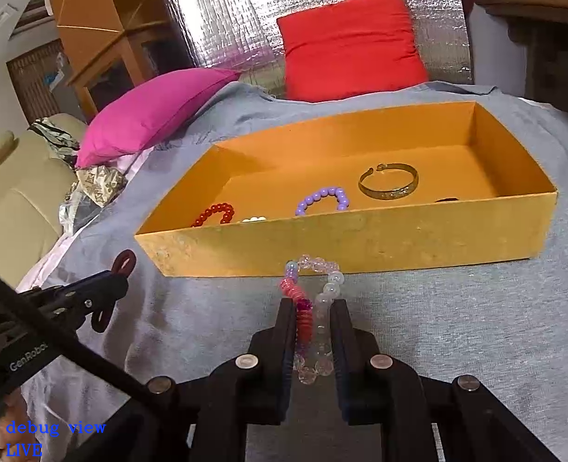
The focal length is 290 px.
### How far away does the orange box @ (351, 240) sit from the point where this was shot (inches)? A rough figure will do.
Around 8 inches

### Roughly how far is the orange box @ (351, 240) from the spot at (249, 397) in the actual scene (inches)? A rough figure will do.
Around 6 inches

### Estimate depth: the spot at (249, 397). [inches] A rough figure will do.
Around 3 inches

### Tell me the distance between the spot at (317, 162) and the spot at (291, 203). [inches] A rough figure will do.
Around 3 inches

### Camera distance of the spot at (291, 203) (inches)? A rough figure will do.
Around 13 inches

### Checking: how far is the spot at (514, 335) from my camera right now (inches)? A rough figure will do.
Around 5 inches

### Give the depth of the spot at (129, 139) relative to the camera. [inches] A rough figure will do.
Around 19 inches

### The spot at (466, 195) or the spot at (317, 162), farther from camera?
The spot at (317, 162)

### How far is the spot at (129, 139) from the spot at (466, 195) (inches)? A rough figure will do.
Around 23 inches

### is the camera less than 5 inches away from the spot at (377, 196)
No

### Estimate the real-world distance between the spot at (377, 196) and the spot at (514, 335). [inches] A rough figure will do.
Around 7 inches

